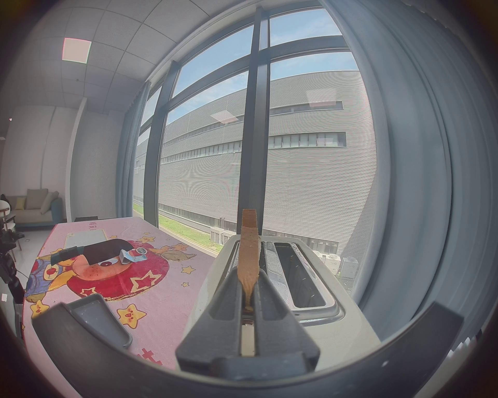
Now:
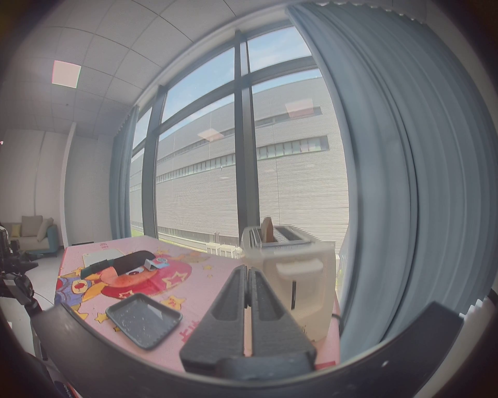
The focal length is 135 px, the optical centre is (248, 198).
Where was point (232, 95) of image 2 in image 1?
[247, 71]
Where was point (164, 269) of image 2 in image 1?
[138, 265]
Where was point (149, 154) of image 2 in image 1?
[156, 131]
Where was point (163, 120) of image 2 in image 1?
[172, 97]
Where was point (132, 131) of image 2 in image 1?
[142, 108]
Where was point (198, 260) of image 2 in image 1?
[180, 256]
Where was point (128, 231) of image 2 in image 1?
[129, 208]
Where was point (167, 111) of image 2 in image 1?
[178, 87]
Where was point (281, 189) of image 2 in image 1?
[292, 181]
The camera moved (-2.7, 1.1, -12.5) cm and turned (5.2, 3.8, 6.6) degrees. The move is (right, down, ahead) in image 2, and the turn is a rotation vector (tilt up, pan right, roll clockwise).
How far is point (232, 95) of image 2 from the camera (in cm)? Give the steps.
Match in image 1: (247, 71)
Lens distortion: too large to triangulate
Depth by eye ≈ 97.6 cm
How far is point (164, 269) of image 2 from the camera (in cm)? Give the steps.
Match in image 1: (138, 265)
Lens distortion: too large to triangulate
Depth by eye ≈ 39.1 cm
